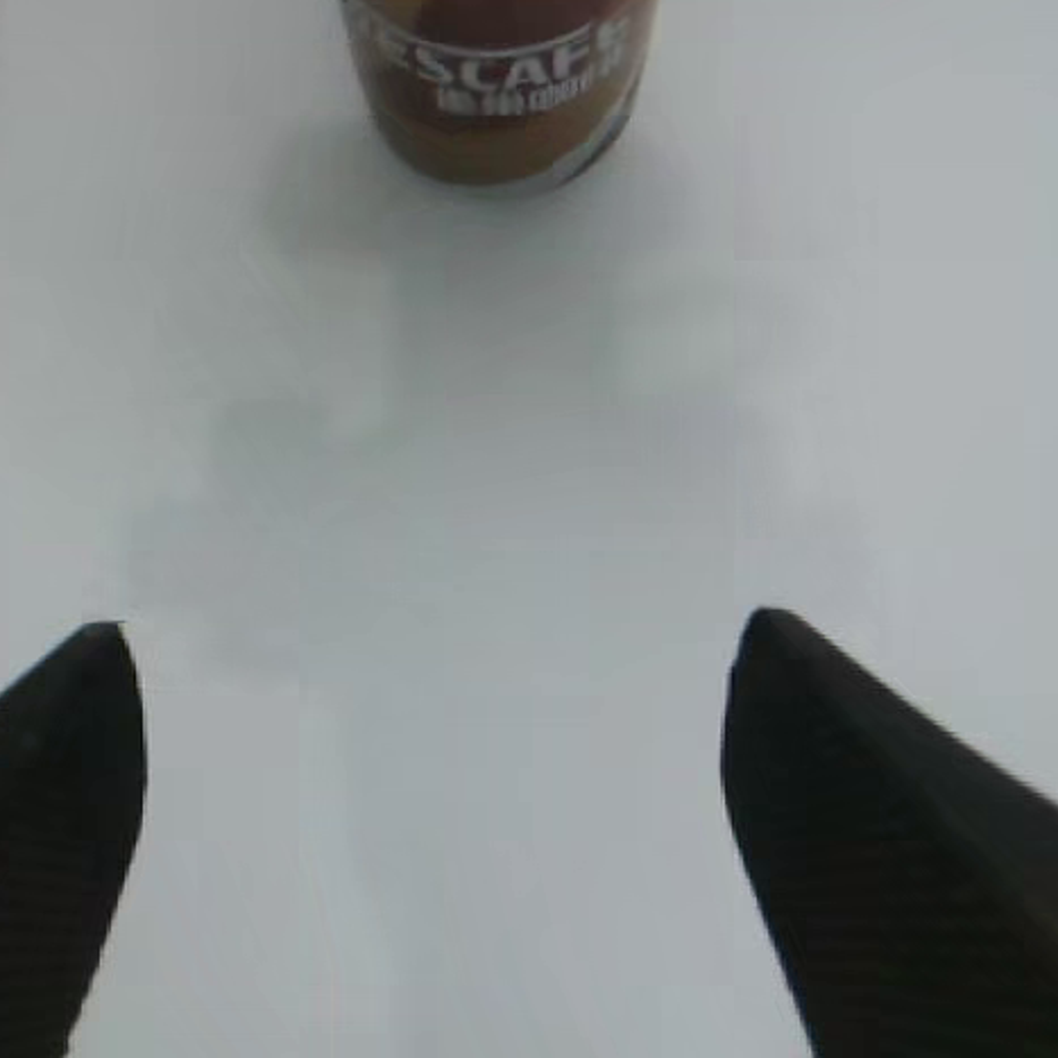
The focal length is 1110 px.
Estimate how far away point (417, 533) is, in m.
0.229
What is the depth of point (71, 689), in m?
0.100
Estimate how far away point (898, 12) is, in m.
0.234
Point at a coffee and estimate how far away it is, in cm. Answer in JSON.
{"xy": [501, 73], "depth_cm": 17.8}
